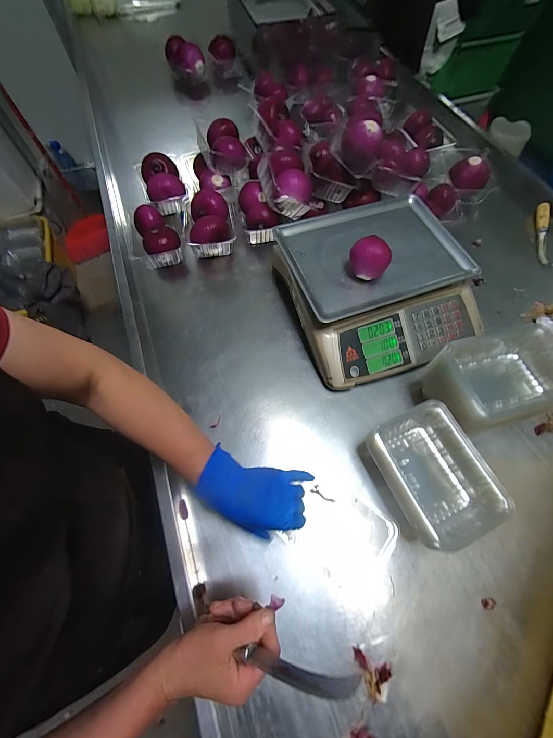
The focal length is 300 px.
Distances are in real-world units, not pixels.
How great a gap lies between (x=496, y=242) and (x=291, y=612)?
3.243 ft

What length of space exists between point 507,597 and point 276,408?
45.9 centimetres

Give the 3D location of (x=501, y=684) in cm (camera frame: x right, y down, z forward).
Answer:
(30.9, 43.2, 41.3)

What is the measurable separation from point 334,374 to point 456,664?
17.51 inches

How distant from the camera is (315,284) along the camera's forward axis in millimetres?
571

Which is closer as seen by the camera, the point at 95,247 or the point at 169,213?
the point at 169,213

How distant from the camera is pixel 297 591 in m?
0.444

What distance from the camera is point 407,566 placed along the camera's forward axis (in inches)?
18.23

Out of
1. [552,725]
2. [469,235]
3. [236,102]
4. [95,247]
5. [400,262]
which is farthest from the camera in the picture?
[95,247]

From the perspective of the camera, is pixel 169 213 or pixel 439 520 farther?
pixel 169 213

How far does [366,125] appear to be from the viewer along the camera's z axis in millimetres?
639

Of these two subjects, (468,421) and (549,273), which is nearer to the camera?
(468,421)

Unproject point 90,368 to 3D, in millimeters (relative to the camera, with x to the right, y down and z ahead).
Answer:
(-213, 0, 346)

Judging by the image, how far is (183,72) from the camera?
1.385m

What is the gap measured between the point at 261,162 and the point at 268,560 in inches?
33.73

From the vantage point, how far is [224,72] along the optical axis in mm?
1450

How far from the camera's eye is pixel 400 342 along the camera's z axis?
1.923 ft

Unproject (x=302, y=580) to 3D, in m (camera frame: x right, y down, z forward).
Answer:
(0.039, 0.316, 0.451)

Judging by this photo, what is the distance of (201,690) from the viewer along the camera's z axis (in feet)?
0.935

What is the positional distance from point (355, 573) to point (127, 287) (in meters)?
0.732

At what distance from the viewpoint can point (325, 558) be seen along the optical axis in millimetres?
465

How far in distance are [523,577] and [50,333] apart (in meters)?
0.748

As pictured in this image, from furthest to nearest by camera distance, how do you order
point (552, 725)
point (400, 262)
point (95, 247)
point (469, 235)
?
point (95, 247)
point (469, 235)
point (400, 262)
point (552, 725)
